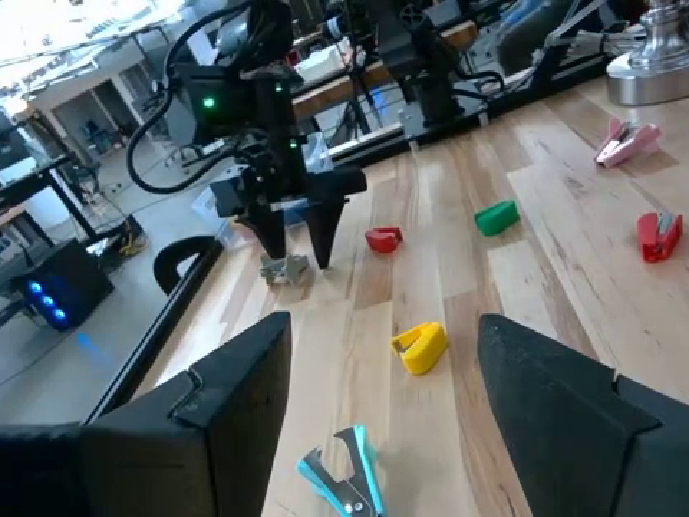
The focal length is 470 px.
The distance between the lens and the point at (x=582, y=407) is 6.8cm.
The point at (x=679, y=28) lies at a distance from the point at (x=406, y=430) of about 52.7cm.
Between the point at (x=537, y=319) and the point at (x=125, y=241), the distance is 438.5cm.
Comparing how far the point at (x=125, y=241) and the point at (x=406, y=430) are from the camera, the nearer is the point at (x=406, y=430).
